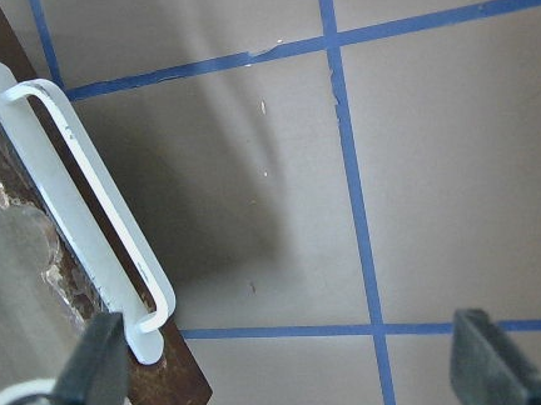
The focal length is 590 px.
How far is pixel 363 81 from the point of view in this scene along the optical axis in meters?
0.417

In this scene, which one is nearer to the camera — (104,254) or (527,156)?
(104,254)

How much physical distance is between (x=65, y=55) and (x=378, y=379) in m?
0.375

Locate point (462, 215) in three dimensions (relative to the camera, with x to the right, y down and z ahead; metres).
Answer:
(0.139, 0.009, 0.432)

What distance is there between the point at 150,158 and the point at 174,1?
5.05 inches

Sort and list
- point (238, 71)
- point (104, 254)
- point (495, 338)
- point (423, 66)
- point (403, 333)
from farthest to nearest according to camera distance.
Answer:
point (403, 333), point (238, 71), point (423, 66), point (104, 254), point (495, 338)

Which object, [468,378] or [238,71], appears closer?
[468,378]

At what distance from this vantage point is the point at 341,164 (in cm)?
44.3

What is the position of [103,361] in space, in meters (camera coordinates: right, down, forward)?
(-0.035, 0.033, 0.123)

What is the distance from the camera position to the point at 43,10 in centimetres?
46.6

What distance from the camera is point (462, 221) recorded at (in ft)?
1.423

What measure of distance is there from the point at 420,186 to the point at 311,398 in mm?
218

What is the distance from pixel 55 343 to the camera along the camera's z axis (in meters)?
0.419

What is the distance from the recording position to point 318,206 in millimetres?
460

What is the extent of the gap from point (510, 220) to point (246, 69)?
220mm

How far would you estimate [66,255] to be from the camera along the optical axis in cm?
33.0

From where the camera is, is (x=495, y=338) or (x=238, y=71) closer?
(x=495, y=338)

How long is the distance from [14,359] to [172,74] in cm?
24.7

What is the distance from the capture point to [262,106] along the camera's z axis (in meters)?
0.443

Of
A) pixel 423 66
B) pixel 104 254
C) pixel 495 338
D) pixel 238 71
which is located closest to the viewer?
pixel 495 338

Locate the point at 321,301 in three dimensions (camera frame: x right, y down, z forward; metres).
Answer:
(0.042, 0.082, 0.489)

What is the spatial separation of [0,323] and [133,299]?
134 mm

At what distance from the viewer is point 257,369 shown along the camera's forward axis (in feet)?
1.738
